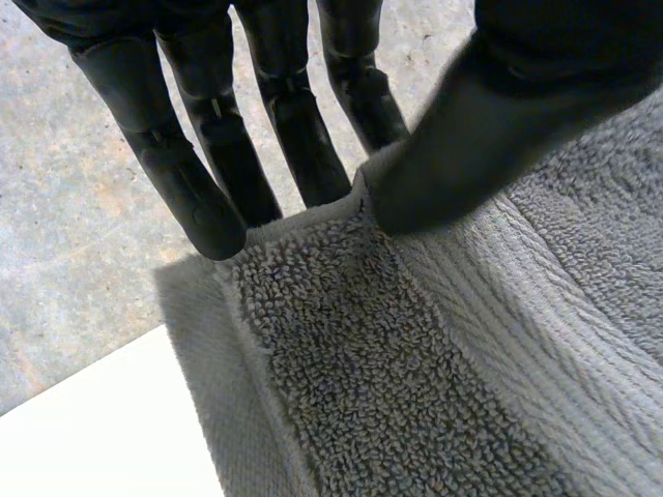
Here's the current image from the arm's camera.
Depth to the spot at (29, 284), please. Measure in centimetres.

Roughly 43.0 cm from the viewpoint.

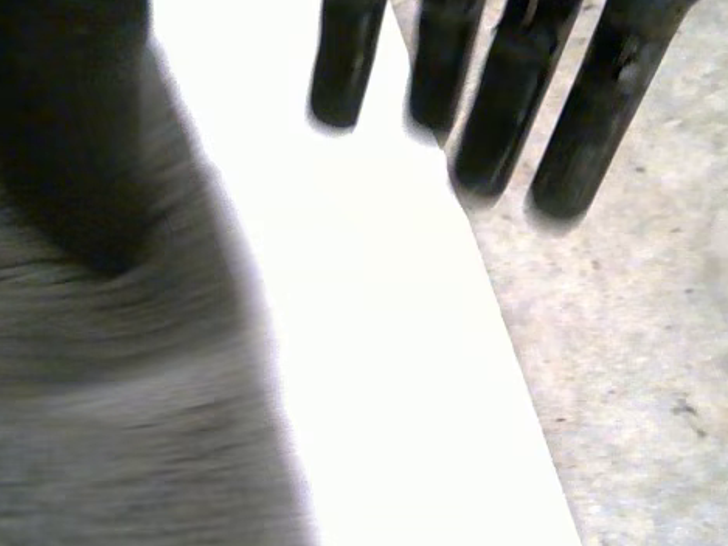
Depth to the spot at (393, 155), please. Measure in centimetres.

Roughly 42.5 cm from the viewpoint.

